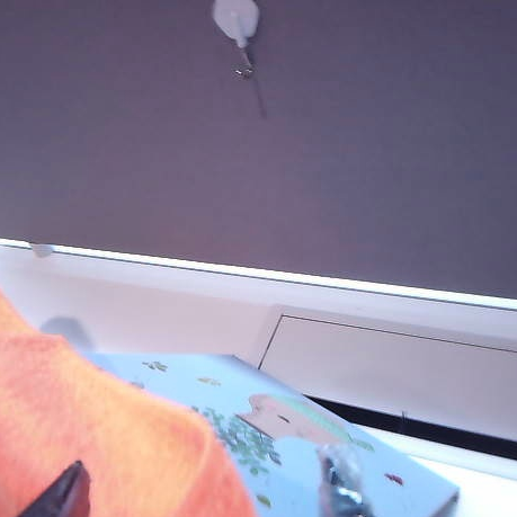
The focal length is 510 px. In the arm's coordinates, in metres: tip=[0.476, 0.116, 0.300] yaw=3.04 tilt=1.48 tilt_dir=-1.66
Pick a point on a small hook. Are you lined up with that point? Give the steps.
Small hook: pixel (235, 23)
Going straight down, the gripper lands: below the picture
Error right in the picture ~ -0.007 m
Error up in the picture ~ 0.309 m
Picture right, in the arm's axes = (cos(yaw), sin(yaw)) = (cos(3.04), sin(3.04)) = (-0.995, 0.101)
Picture up, in the arm's axes = (-sin(yaw), cos(yaw)) = (-0.101, -0.995)
Move = error right * picture right + error up * picture up = -0.007 * (-0.995, 0.101) + 0.309 * (-0.101, -0.995) = (-0.024, -0.308) m
Goal = tip + move = (0.476, 0.116) + (-0.024, -0.308) = (0.452, -0.192) m
Distance to move = sqrt((-0.024)**2 + (-0.308)**2) = 0.309 m
Lined up (within 0.02 m)? 0.309 >= 0.02, so no
